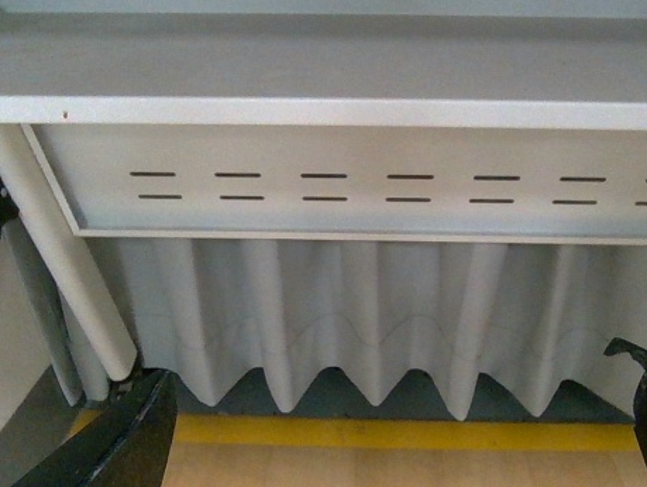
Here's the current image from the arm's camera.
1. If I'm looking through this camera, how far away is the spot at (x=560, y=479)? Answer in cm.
The depth is 70.9 centimetres.
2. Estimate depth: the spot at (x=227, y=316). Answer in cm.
75.5 centimetres or so.
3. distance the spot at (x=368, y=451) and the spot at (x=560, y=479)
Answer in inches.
That's roughly 9.9 inches.
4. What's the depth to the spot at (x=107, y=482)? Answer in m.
Close to 0.076 metres.
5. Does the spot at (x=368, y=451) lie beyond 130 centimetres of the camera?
No
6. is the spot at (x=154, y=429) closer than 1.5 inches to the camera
No
